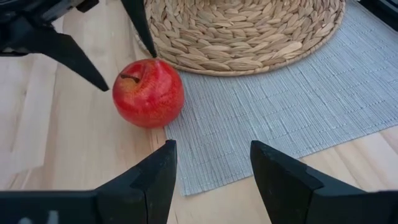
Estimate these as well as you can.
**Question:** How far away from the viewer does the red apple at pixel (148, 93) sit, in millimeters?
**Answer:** It's 204 mm away.

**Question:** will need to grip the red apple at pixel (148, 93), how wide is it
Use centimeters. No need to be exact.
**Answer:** Probably around 7 cm.

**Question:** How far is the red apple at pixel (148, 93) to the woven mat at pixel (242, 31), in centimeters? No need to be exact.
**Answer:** Around 20 cm.

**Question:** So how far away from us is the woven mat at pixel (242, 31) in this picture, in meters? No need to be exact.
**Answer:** It's roughly 0.32 m from the lens.

